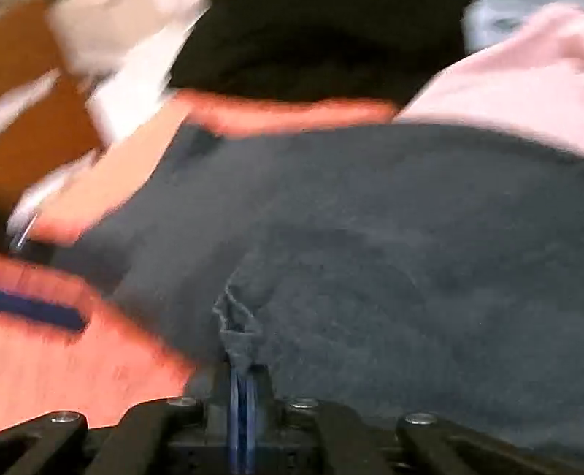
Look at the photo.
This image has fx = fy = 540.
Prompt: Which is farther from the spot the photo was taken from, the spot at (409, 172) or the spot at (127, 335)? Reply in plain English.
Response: From the camera's viewpoint, the farther of the spot at (409, 172) and the spot at (127, 335) is the spot at (127, 335).

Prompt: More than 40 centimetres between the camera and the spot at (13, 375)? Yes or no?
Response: no

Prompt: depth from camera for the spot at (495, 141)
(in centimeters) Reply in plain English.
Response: The spot at (495, 141) lies at roughly 24.8 centimetres from the camera.

